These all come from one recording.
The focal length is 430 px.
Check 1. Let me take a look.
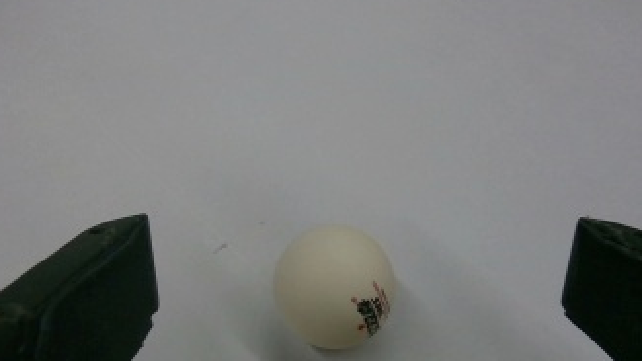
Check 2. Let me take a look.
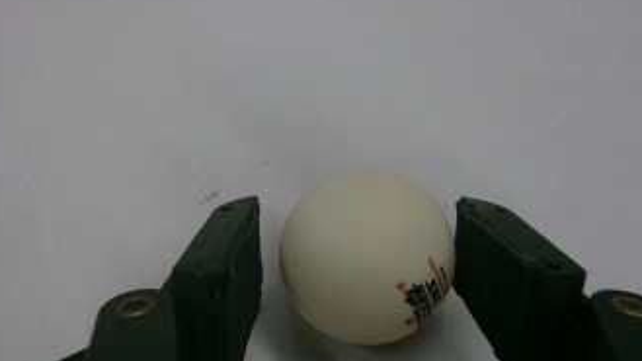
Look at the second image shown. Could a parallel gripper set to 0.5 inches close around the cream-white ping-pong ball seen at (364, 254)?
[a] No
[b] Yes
a
